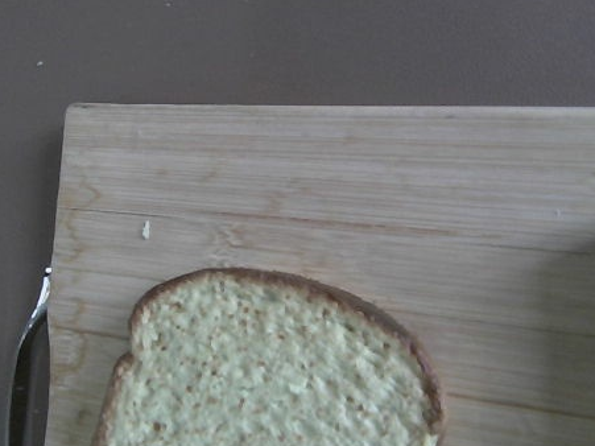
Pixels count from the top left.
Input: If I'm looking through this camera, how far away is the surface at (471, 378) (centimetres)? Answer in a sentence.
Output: The distance between the camera and the surface at (471, 378) comes out to 18.8 cm.
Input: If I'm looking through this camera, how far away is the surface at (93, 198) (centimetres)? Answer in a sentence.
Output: The distance between the camera and the surface at (93, 198) comes out to 23.0 cm.
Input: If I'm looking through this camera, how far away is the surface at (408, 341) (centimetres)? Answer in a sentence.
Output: The distance between the camera and the surface at (408, 341) comes out to 18.1 cm.
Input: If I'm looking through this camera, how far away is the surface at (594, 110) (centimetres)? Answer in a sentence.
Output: The distance between the camera and the surface at (594, 110) comes out to 18.5 cm.
